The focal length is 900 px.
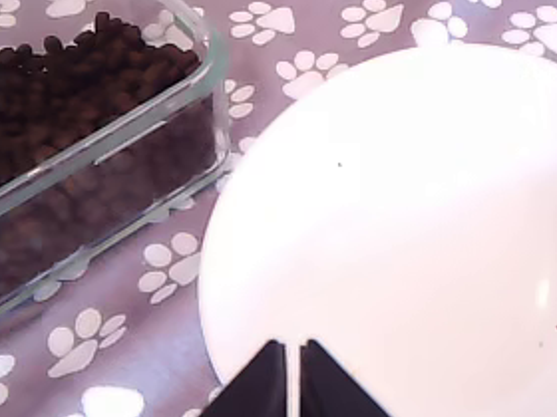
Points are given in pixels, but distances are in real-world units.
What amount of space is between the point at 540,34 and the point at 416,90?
14.0cm

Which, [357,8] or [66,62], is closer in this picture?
[66,62]

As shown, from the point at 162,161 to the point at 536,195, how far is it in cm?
14.2

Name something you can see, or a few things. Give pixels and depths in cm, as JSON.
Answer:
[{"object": "white paw-print ceramic food bowl", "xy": [444, 237], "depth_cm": 27.8}]

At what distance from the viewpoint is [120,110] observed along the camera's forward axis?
0.333 m

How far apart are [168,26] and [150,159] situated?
2.38 inches

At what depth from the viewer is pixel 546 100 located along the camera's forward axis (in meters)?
0.256

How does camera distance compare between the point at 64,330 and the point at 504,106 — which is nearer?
the point at 504,106

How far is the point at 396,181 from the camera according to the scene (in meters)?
0.288

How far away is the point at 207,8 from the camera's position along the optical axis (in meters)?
0.437

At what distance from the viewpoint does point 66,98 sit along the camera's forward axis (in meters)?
0.348

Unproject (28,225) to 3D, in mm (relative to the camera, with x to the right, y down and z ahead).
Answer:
(-88, 6, 316)

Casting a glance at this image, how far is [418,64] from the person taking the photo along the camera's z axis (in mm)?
273

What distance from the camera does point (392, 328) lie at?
26.4cm

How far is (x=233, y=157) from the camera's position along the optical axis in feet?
1.225

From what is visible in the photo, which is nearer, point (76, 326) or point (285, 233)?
point (285, 233)

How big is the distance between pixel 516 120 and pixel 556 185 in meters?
0.023

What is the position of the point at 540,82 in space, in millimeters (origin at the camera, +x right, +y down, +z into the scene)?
(75, -36, 256)
